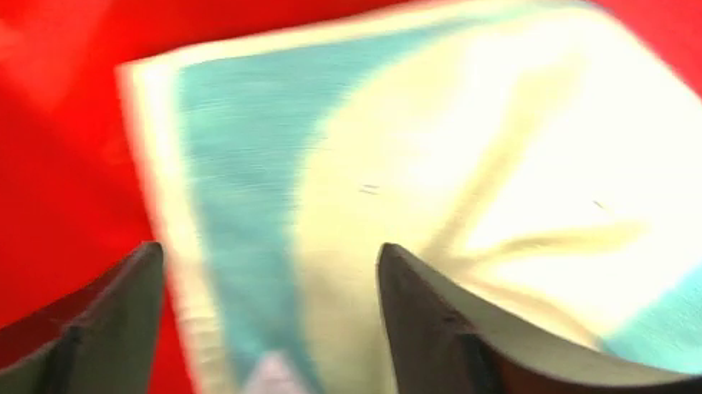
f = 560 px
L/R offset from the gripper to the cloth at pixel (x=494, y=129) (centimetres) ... 7.9 right
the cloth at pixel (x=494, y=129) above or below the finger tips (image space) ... above
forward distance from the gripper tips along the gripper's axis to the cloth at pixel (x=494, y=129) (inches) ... 2.4
